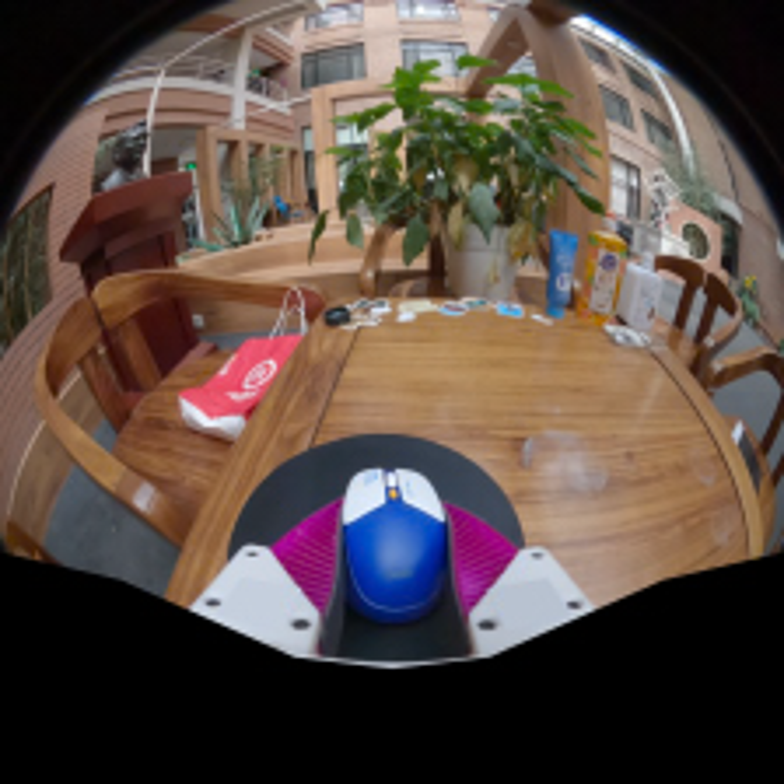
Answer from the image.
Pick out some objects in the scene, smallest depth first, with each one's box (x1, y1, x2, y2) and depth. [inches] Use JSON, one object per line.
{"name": "blue and white computer mouse", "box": [343, 469, 448, 623], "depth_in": 4.6}
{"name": "black round mouse pad", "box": [228, 434, 525, 662], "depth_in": 9.4}
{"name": "orange and yellow bottle", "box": [578, 220, 626, 326], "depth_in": 15.3}
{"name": "white box", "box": [616, 262, 662, 332], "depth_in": 16.0}
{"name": "blue tube", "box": [546, 231, 578, 318], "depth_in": 16.3}
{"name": "small black object", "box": [326, 308, 350, 326], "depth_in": 18.3}
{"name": "red and white bag", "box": [178, 287, 308, 441], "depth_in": 19.4}
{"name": "small sticker", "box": [497, 301, 525, 318], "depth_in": 20.1}
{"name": "green potted plant", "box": [192, 158, 280, 252], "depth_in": 176.7}

